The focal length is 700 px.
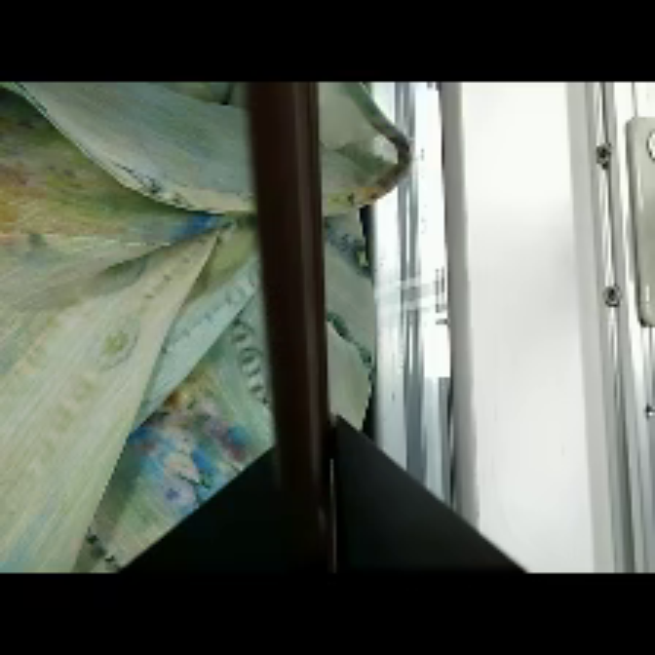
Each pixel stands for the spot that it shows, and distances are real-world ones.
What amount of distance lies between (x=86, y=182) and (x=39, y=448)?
8.5cm

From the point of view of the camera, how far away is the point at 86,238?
0.731 ft

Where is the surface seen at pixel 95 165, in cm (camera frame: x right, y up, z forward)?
(-6.8, 5.6, 22.7)

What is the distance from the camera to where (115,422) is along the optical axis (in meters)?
0.216

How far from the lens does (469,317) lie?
1.012 ft

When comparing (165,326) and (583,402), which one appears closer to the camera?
(165,326)

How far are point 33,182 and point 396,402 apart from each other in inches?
6.37

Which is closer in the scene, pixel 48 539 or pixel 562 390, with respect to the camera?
pixel 48 539

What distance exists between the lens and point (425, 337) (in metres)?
0.300

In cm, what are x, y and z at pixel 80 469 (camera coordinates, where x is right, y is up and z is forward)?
(-6.8, -3.9, 21.2)

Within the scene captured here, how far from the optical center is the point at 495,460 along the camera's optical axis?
306 millimetres

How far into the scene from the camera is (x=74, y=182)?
224 millimetres

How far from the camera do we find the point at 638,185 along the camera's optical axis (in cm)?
33.5

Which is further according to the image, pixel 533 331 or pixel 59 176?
pixel 533 331

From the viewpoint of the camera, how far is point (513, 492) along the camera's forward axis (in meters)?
0.308

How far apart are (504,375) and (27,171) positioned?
0.209m

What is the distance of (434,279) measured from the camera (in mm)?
304

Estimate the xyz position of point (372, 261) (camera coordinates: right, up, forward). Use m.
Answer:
(0.028, 0.032, 0.295)

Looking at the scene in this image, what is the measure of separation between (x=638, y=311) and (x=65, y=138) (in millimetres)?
257

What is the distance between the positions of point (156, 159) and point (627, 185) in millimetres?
227

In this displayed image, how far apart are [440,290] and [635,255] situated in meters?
0.101
